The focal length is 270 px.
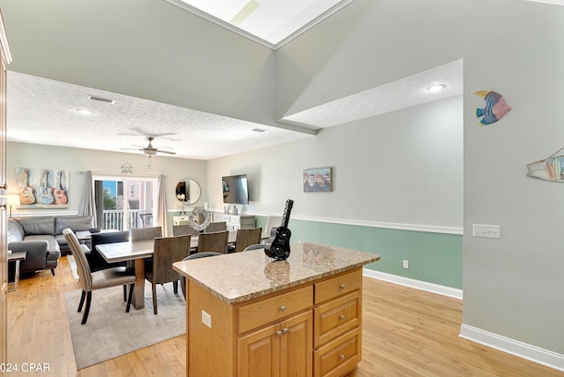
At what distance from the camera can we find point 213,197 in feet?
28.3

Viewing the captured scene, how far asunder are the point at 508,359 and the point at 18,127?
23.8 feet

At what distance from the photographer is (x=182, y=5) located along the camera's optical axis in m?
3.47

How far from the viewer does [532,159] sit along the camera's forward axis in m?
2.29

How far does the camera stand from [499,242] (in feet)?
8.03

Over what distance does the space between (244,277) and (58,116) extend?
4261 millimetres

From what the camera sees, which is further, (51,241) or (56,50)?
(51,241)

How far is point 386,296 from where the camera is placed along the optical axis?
3.65m

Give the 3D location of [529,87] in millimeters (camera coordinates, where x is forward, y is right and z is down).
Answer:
(2310, 2075, -850)

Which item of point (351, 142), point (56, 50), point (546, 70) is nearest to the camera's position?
point (546, 70)

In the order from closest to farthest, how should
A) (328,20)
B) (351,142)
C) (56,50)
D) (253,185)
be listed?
1. (56,50)
2. (328,20)
3. (351,142)
4. (253,185)

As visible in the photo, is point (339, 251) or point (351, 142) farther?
point (351, 142)

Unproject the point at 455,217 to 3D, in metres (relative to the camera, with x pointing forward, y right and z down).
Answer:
(3.53, 2.23, 0.38)

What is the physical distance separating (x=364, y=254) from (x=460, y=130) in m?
2.37

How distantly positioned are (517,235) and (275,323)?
88.6 inches

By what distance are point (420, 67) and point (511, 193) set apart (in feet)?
4.97

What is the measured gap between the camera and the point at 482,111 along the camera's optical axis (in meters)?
2.55

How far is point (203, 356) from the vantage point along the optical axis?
162cm

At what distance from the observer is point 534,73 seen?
2289 millimetres

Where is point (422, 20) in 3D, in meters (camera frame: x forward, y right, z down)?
(2.91, 1.49, -1.78)

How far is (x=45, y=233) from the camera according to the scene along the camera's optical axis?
19.8 feet

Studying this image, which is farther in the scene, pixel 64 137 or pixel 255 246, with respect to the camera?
pixel 64 137

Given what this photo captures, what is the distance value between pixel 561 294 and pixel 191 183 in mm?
8250
